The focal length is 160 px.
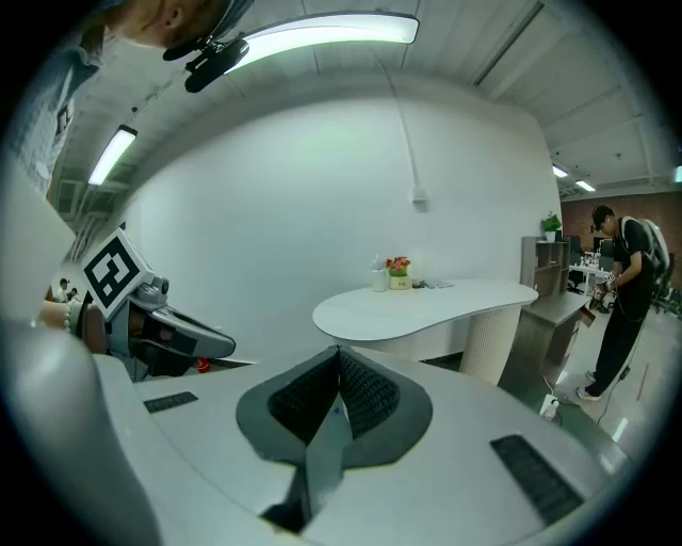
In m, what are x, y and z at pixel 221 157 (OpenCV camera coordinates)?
(-1.010, -0.962, 1.014)

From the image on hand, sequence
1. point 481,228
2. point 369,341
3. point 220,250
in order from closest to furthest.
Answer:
point 369,341, point 481,228, point 220,250

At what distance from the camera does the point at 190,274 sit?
1189 millimetres

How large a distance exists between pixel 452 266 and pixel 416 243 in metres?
0.315

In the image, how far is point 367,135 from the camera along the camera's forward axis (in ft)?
3.005

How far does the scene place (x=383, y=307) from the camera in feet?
2.318

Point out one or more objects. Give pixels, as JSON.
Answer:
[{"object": "person", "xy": [622, 287]}]

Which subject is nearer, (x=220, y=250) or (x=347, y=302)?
(x=347, y=302)

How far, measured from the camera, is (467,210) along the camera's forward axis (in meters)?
0.924

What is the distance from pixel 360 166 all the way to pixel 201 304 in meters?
1.764

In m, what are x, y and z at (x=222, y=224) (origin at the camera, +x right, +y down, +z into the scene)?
(-0.939, -0.367, 1.092)

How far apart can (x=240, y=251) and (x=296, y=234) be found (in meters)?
0.478

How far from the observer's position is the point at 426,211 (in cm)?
95.9

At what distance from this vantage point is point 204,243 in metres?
1.130

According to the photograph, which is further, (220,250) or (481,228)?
(220,250)

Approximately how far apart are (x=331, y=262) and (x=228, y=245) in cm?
83.4

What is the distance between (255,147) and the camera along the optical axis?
3.234 feet

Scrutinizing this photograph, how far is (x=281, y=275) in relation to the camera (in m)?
1.106
